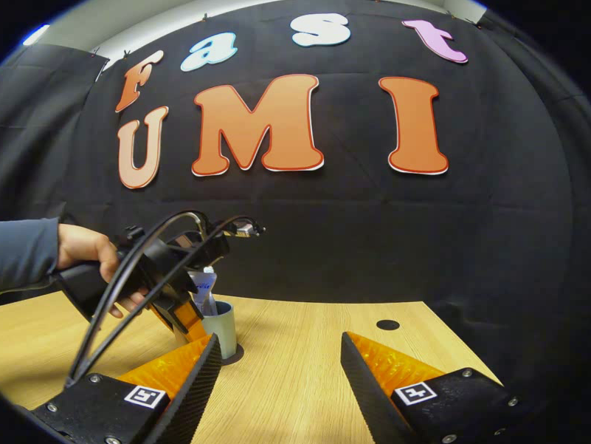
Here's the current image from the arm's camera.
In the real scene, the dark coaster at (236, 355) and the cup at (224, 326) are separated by 2.9 in, point to point.
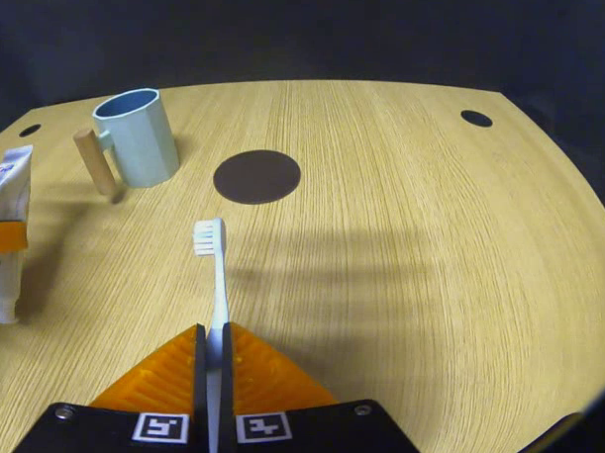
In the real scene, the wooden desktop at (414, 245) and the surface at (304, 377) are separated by 7.5 in, point to point.
